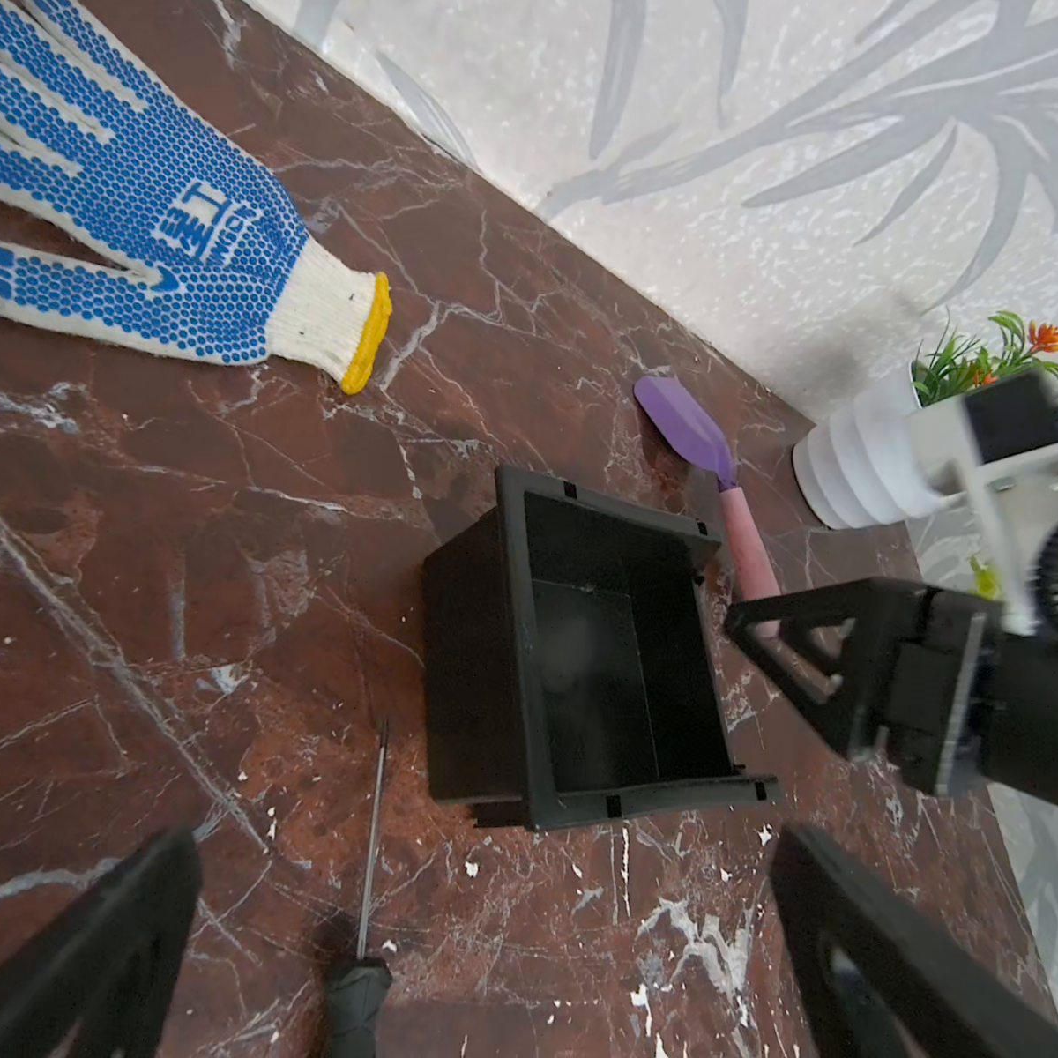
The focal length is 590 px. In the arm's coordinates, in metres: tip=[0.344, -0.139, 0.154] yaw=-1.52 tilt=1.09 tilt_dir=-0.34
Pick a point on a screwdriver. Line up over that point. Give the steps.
Screwdriver: at (355, 989)
Where the gripper would land: (223, 873)
Error right in the image: about 0.042 m
Error up in the image: about -0.031 m
Image right, in the arm's axes = (cos(yaw), sin(yaw)) = (cos(-1.52), sin(-1.52)) = (0.051, -0.999)
Image up, in the arm's axes = (-sin(yaw), cos(yaw)) = (0.999, 0.051)
Move = error right * image right + error up * image up = 0.042 * (0.051, -0.999) + (-0.031) * (0.999, 0.051) = (-0.029, -0.044) m
New position = tip + move = (0.344, -0.139) + (-0.029, -0.044) = (0.315, -0.183) m
Distance to move = sqrt((-0.029)^2 + (-0.044)^2) = 0.053 m
Lined up to begin with (within 0.02 m)? 0.053 >= 0.02, so no
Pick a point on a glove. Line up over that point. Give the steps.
Glove: at (20, 104)
Where the gripper would land: (223, 873)
Error right in the image: about -0.132 m
Error up in the image: about 0.252 m
Image right, in the arm's axes = (cos(yaw), sin(yaw)) = (cos(-1.52), sin(-1.52)) = (0.051, -0.999)
Image up, in the arm's axes = (-sin(yaw), cos(yaw)) = (0.999, 0.051)
Move = error right * image right + error up * image up = -0.132 * (0.051, -0.999) + 0.252 * (0.999, 0.051) = (0.245, 0.145) m
New position = tip + move = (0.344, -0.139) + (0.245, 0.145) = (0.589, 0.006) m
Distance to move = sqrt(0.245^2 + 0.145^2) = 0.285 m
Lined up to begin with (within 0.02 m)? 0.285 >= 0.02, so no
